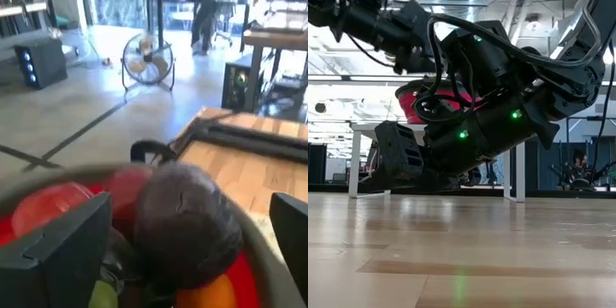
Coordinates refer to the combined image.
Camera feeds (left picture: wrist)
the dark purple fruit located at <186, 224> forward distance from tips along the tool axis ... 11 mm
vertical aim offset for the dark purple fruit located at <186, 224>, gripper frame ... down 17 mm
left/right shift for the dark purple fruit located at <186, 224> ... left 3 mm
